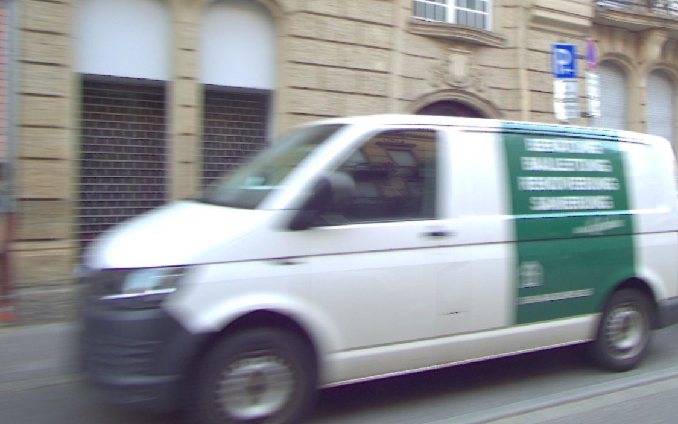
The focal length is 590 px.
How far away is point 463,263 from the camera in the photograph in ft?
12.7

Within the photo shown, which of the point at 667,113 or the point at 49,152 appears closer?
the point at 49,152

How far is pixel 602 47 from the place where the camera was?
9.69 meters

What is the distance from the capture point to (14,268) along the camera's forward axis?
6.35 meters

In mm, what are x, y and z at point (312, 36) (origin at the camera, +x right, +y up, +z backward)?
(-313, 2147, -7544)

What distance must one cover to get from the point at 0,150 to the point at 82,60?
1244mm

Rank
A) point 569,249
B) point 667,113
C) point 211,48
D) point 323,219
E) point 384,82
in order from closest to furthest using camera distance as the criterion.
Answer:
point 323,219, point 569,249, point 211,48, point 384,82, point 667,113

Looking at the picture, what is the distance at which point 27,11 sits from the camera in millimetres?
6326

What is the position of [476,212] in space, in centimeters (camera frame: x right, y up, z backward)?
(94, -1, -396)

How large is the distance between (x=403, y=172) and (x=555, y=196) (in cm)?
114

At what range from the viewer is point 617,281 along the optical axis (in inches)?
181

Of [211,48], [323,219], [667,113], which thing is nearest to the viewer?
[323,219]

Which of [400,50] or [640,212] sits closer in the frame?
[640,212]

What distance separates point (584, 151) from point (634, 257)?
36.5 inches

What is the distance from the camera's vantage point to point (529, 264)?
13.4ft

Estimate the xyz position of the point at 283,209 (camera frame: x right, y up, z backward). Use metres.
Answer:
(-0.30, 0.02, -3.40)

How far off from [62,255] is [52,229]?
11.4 inches

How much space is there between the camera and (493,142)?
161 inches

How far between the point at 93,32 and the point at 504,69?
571 centimetres

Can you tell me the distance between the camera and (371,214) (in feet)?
11.9

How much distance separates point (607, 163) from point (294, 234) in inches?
107

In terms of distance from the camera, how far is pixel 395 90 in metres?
8.14

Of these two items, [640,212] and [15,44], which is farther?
[15,44]
